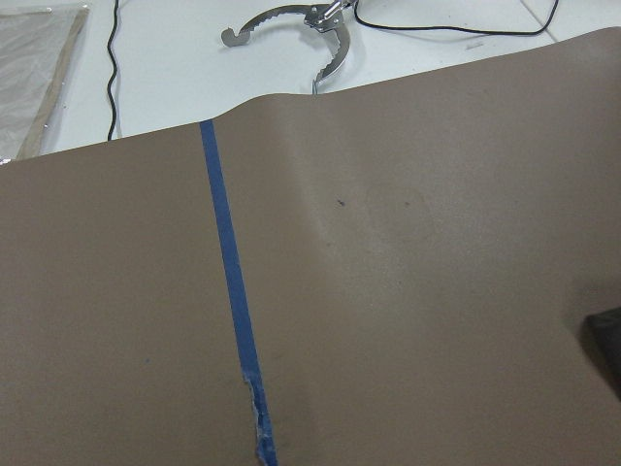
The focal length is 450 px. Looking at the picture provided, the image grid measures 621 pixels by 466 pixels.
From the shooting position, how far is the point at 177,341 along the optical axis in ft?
0.857

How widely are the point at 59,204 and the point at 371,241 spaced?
218 millimetres

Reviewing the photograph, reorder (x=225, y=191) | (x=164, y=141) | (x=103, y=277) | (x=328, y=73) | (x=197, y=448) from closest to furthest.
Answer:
(x=197, y=448) → (x=103, y=277) → (x=225, y=191) → (x=164, y=141) → (x=328, y=73)

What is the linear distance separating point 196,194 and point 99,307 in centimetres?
9.6

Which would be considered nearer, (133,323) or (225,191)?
(133,323)

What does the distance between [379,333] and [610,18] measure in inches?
21.36

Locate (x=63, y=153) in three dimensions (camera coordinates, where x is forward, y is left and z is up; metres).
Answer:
(0.340, 0.186, 0.062)

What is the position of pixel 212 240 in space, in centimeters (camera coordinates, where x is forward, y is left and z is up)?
(29.4, 6.4, -0.3)

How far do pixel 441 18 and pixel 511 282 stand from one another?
1.377ft

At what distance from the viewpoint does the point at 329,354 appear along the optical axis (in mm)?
252

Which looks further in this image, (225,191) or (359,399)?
(225,191)

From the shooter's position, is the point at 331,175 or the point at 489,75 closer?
the point at 331,175

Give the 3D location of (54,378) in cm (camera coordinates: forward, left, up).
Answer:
(25.4, 14.5, -8.0)

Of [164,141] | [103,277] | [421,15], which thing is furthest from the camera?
[421,15]

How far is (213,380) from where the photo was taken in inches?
9.80

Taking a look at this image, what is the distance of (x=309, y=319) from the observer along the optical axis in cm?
26.3

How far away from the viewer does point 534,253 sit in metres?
0.277

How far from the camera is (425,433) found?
230 mm

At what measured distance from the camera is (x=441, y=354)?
0.249m

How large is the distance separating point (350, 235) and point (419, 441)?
0.125m

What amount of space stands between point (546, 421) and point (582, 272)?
0.093m

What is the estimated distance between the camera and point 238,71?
0.530 meters

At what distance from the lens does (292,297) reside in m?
0.271
